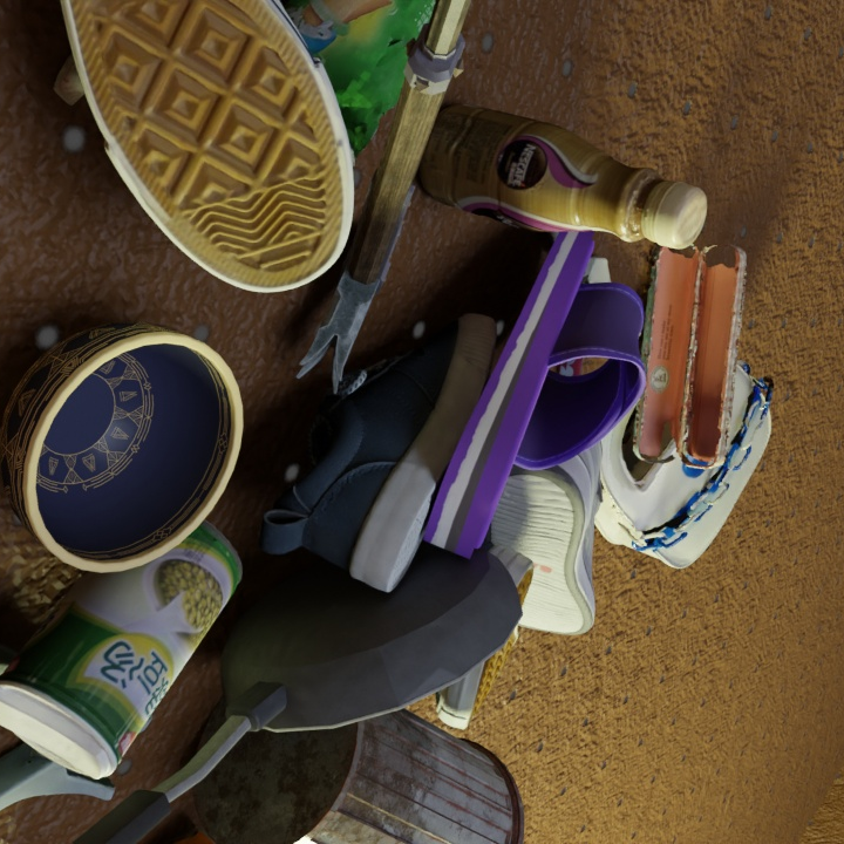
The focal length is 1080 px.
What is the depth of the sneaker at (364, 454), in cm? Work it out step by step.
Opposite edges: (471, 314), (362, 584)
Physical size parallel to the image plane ≈ 17.0 cm
Apparent size = √((471 − 362)² + (584 − 314)²) = 291 px
Depth = focal length × physical size / apparent size = 1080 × 17.0 / 291 = 63.1 cm
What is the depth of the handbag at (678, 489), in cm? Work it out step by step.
Opposite edges: (745, 363), (637, 552)
Physical size parallel to the image plane ≈ 19.2 cm
Apparent size = √((745 − 637)² + (552 − 363)²) = 218 px
Depth = focal length × physical size / apparent size = 1080 × 19.2 / 218 = 95.1 cm
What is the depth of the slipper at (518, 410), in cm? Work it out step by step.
Opposite edges: (592, 235), (441, 549)
Physical size parallel to the image plane ≈ 21.1 cm
Apparent size = √((592 − 441)² + (549 − 235)²) = 348 px
Depth = focal length × physical size / apparent size = 1080 × 21.1 / 348 = 65.5 cm
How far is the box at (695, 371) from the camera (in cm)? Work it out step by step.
Opposite edges: (708, 248), (684, 461)
Physical size parallel to the image plane ≈ 17.5 cm
Apparent size = √((708 − 684)² + (461 − 248)²) = 214 px
Depth = focal length × physical size / apparent size = 1080 × 17.5 / 214 = 88.3 cm
